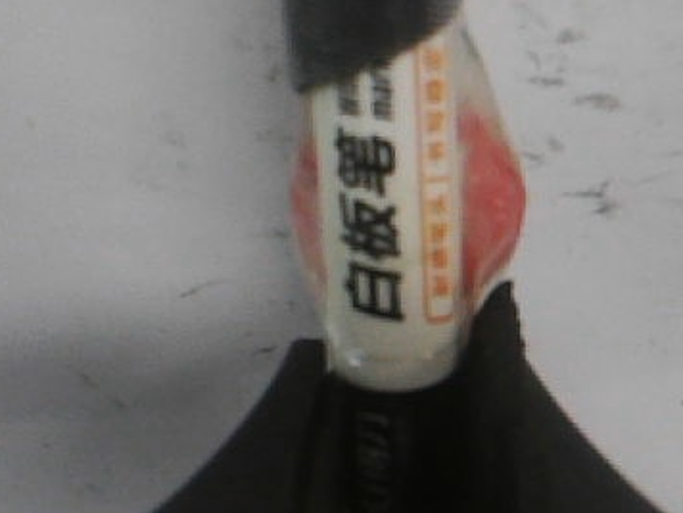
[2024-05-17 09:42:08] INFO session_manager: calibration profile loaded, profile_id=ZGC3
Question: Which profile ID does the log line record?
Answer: ZGC3

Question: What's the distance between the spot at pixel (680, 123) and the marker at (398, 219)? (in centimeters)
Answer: approx. 6.1 cm

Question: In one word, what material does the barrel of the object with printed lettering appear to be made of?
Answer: Plastic

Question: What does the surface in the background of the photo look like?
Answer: Pale, with scattered dark marks

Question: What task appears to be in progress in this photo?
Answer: The gripper appears to be holding a whiteboard marker.

